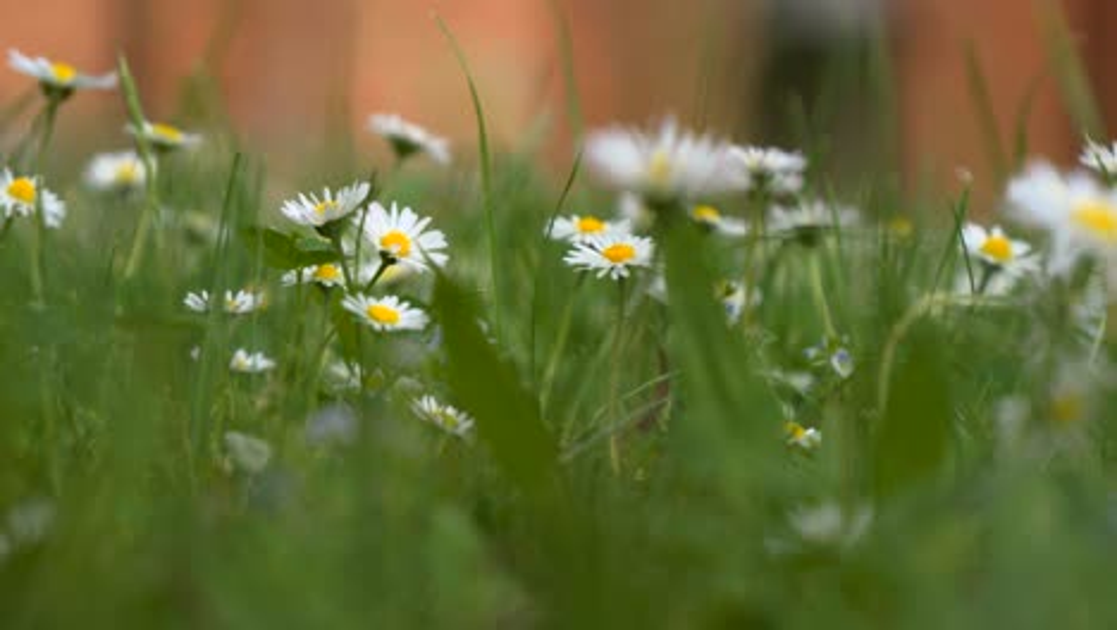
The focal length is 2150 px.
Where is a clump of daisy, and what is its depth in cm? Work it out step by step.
Position in the image: (659, 163)
Edges: (585, 153), (738, 177)
Size in pixels = sqrt((738 - 585)^2 + (177 - 153)^2) = 155 px
Physical size ≈ 2.3 cm
Distance from the camera = focal length * physical size / size in pixels = 2150 * 2.3 / 155 = 31.9 cm
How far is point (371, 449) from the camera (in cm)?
29.2
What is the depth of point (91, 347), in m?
0.368
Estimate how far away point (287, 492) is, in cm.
30.8
